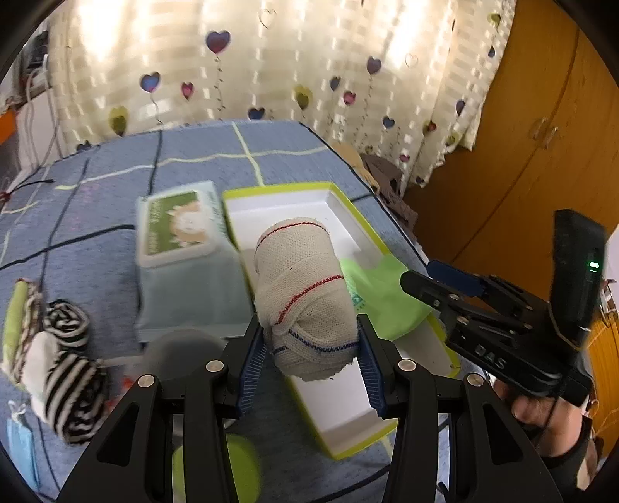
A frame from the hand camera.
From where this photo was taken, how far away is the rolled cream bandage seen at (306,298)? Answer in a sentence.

The camera sees the rolled cream bandage seen at (306,298) at a depth of 99 millimeters.

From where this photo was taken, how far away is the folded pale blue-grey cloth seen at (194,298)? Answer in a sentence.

The camera sees the folded pale blue-grey cloth seen at (194,298) at a depth of 150 millimeters.

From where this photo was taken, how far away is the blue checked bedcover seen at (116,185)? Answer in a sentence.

The camera sees the blue checked bedcover seen at (116,185) at a depth of 267 millimeters.

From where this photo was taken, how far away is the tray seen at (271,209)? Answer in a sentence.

The camera sees the tray seen at (271,209) at a depth of 297 millimeters.

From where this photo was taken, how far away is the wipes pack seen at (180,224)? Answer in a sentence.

The camera sees the wipes pack seen at (180,224) at a depth of 165 millimeters.

